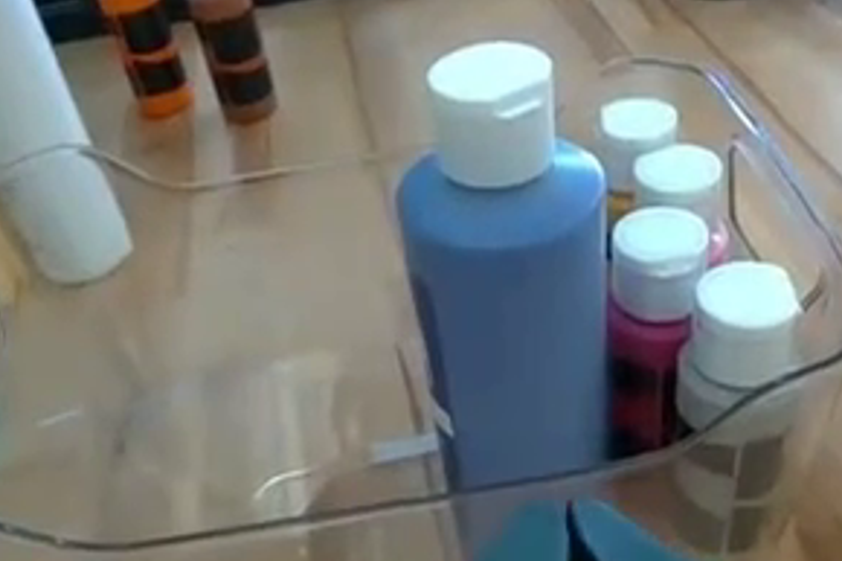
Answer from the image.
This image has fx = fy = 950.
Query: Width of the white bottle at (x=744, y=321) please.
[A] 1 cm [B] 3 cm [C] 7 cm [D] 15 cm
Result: B
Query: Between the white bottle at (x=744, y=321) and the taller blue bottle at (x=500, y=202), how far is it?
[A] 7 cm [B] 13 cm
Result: A
